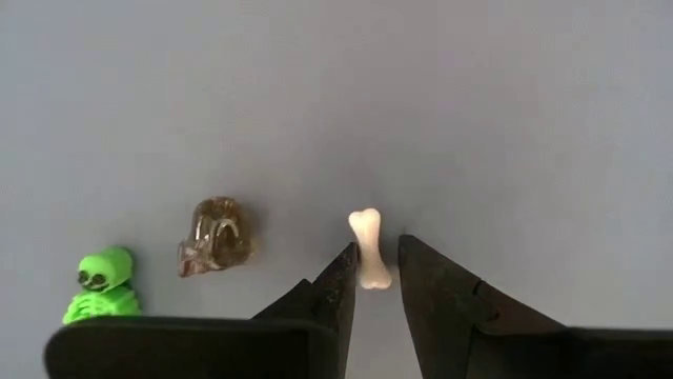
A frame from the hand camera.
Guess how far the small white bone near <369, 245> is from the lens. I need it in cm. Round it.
10 cm

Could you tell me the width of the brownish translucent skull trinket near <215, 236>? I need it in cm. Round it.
2 cm

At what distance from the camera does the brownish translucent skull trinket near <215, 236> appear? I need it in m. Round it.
0.10 m

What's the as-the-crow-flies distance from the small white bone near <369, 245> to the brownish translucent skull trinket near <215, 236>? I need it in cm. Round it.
5 cm

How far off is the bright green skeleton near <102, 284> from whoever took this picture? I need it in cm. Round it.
10 cm

